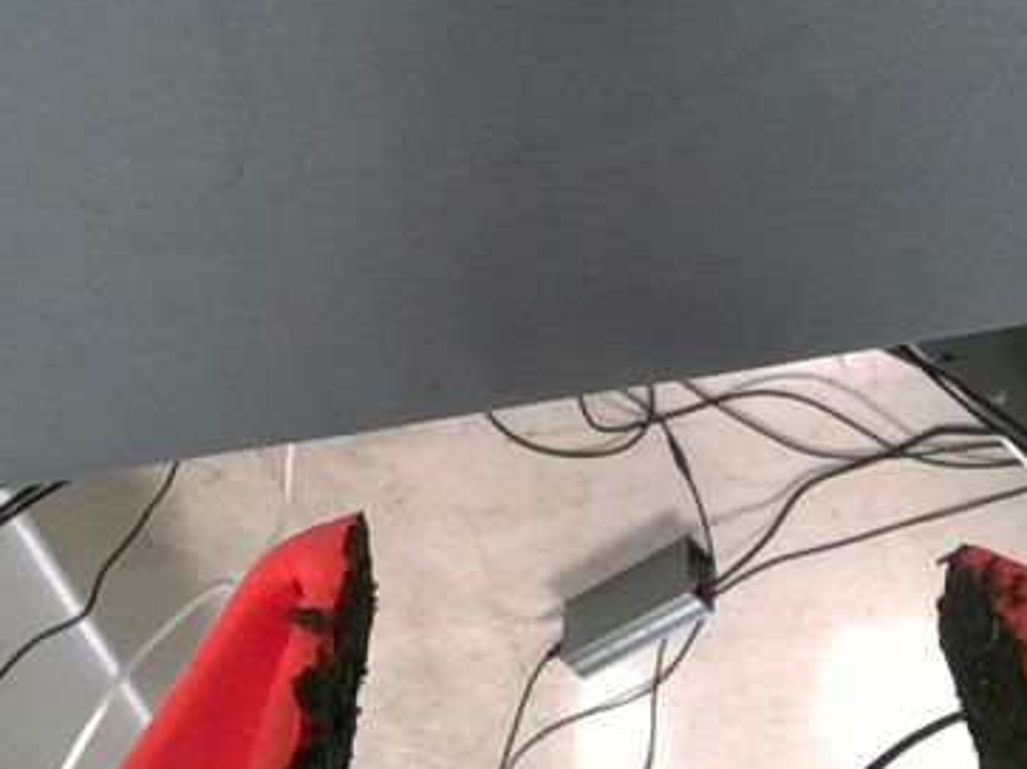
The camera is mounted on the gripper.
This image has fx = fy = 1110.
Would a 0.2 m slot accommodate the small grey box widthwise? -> yes
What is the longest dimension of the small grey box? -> 0.23 m
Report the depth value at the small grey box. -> 1.47 m
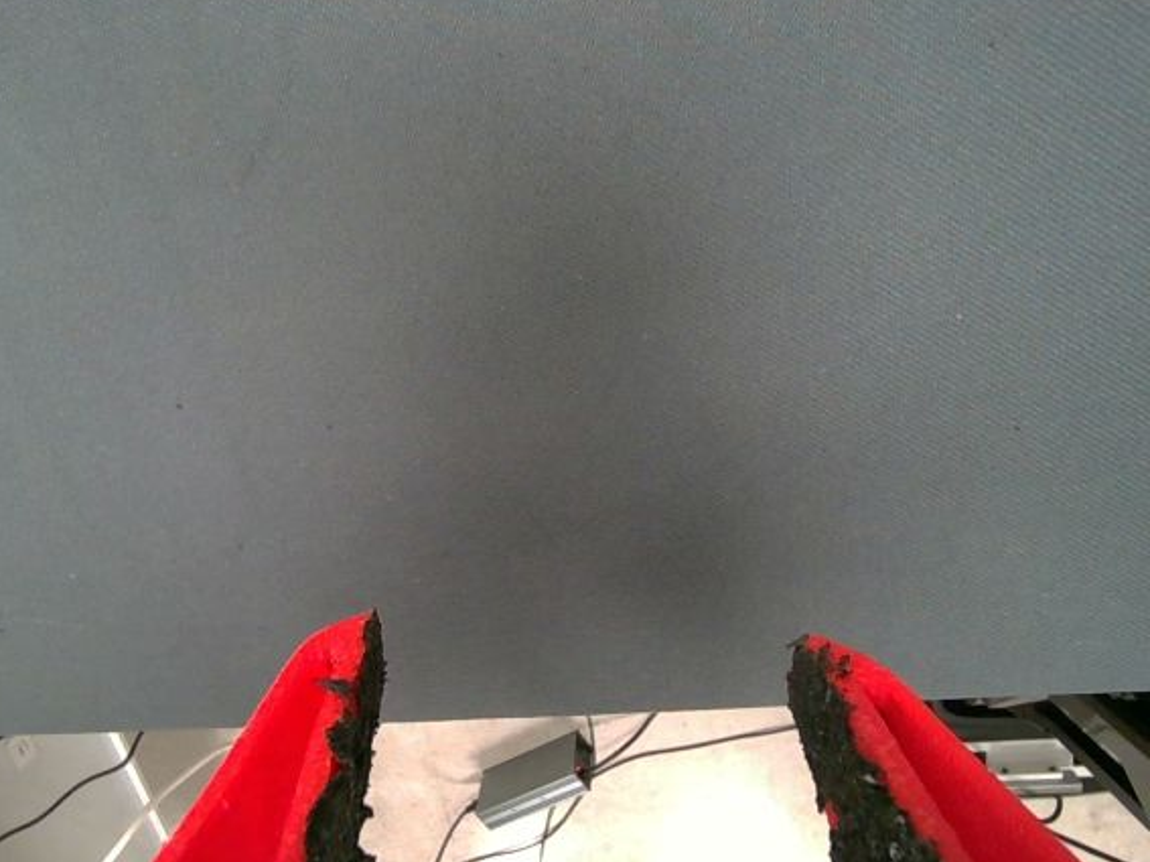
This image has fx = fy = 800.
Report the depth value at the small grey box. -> 1.44 m
